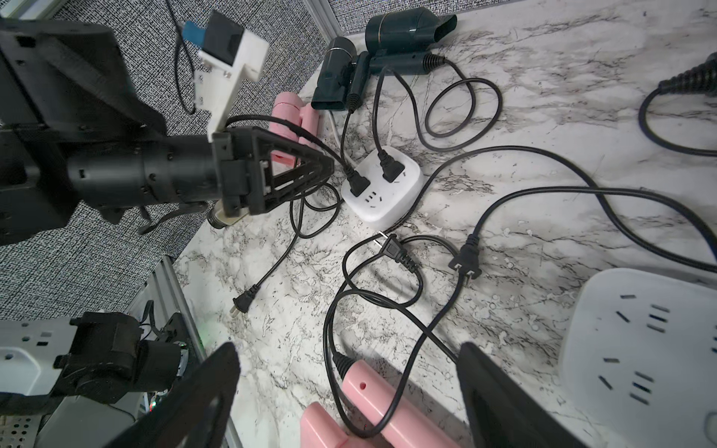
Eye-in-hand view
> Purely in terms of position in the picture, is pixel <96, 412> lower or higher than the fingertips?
Pixel <96, 412> is lower in the picture.
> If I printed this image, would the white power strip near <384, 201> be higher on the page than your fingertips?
Yes.
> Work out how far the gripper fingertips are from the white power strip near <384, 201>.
From the end effector fingertips to the white power strip near <384, 201> it is 0.236 metres.
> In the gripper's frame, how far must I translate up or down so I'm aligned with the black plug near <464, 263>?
The up/down offset of the black plug near <464, 263> from the tool axis, in the end effector's frame, is 0.060 metres down.
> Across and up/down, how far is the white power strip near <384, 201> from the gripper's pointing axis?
To center the white power strip near <384, 201> on the tool axis, the gripper moves 0.042 metres to the right and 0.036 metres down.
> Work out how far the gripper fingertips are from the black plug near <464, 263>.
From the end effector fingertips to the black plug near <464, 263> it is 0.188 metres.
